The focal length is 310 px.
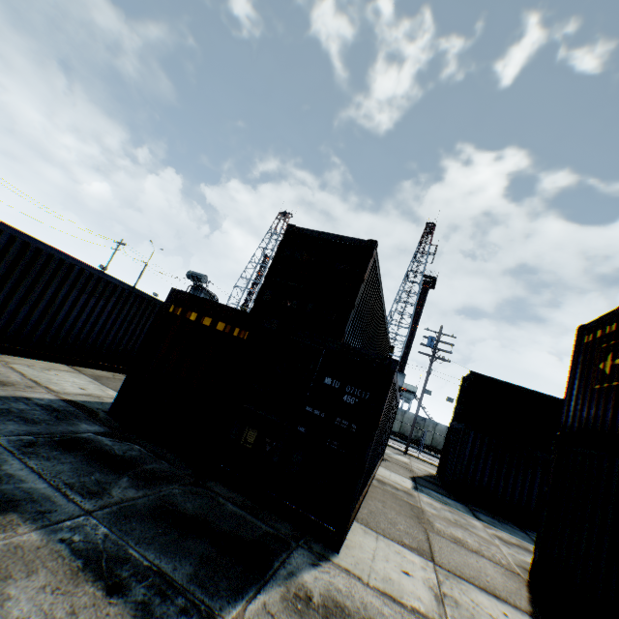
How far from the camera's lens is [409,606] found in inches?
155

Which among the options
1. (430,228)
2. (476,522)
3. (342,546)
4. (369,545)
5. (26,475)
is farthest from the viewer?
(430,228)

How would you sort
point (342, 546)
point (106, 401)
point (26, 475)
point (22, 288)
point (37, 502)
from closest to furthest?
1. point (37, 502)
2. point (26, 475)
3. point (342, 546)
4. point (106, 401)
5. point (22, 288)

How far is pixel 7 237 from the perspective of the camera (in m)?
7.40

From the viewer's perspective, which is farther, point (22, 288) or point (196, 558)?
point (22, 288)

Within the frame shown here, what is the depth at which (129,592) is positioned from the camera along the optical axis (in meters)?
2.58

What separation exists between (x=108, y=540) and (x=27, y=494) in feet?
3.44

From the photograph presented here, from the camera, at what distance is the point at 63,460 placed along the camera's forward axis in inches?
163

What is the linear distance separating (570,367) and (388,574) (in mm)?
6876

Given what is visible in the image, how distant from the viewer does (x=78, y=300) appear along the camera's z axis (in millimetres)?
9266

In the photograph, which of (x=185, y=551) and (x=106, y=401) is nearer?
(x=185, y=551)

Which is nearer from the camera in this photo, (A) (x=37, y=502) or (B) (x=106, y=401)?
(A) (x=37, y=502)

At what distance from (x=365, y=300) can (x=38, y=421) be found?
7.35 m

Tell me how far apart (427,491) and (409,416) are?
90.4 feet

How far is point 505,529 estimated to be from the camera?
1056 centimetres

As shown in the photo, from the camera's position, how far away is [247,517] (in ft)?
14.9

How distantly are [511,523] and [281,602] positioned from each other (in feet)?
43.0

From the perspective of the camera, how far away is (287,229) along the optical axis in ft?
28.5

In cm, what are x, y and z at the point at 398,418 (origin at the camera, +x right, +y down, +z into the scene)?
(1091, 1327, 3775)

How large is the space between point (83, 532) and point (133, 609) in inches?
40.7

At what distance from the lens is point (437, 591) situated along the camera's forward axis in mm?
4590

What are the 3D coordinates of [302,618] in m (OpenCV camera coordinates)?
(-0.07, 3.03, 3.03)

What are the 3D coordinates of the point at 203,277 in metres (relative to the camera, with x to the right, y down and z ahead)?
(-8.97, -2.74, 26.22)
